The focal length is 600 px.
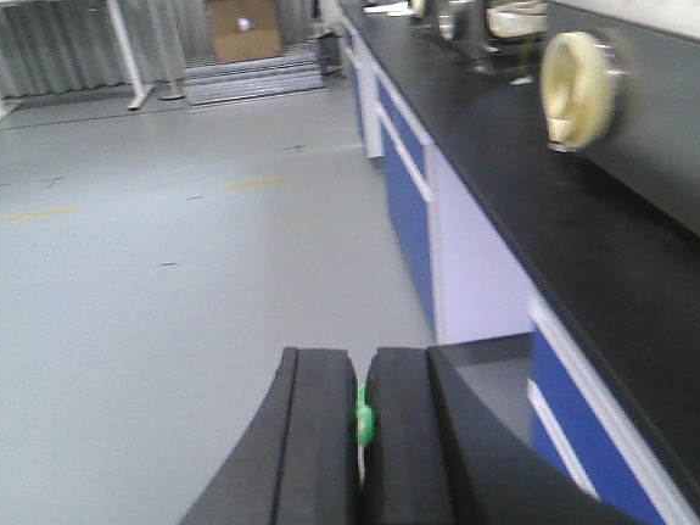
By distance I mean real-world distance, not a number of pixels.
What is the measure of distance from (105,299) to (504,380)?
141.2cm

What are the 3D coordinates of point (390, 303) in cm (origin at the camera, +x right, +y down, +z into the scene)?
(13.0, 13.3, 193.9)

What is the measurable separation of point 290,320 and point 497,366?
2.220 ft

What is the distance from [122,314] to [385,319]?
0.897m

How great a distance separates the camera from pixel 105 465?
150.5 cm

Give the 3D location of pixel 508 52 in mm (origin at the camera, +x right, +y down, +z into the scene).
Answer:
(375, -497, 1401)

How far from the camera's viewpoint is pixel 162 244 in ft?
8.132

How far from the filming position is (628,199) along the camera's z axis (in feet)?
2.569

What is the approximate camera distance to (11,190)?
317.2cm

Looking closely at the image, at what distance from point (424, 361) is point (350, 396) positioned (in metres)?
0.020

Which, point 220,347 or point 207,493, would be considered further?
point 220,347

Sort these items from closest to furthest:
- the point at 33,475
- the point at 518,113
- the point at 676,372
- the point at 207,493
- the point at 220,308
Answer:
1. the point at 207,493
2. the point at 676,372
3. the point at 518,113
4. the point at 33,475
5. the point at 220,308

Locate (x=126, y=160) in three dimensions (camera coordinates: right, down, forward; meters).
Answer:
(-1.265, -0.581, 3.418)

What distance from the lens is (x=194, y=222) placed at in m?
2.627

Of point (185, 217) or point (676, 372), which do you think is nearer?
point (676, 372)

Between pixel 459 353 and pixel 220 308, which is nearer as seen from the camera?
pixel 459 353

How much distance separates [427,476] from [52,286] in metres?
2.457

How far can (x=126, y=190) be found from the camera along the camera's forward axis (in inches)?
119.04

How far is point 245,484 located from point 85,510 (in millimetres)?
1535

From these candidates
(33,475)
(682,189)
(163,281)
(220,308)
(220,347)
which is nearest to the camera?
(682,189)

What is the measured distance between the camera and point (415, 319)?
6.080 ft

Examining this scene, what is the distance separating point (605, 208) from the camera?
77.0cm

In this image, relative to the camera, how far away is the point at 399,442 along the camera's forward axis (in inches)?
3.61
